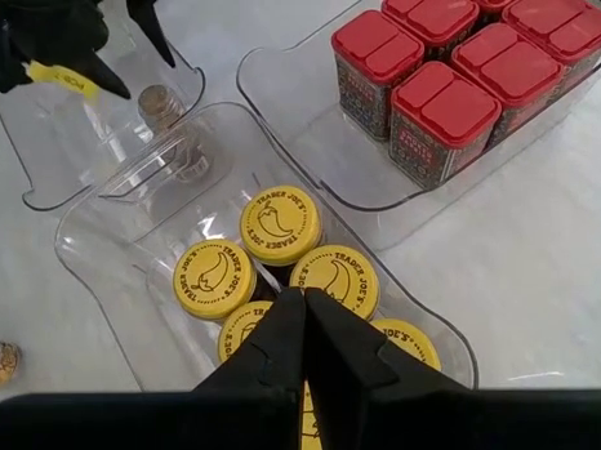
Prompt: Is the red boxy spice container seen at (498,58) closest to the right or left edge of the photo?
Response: right

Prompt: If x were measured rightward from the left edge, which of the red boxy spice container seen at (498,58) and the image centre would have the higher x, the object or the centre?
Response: the object

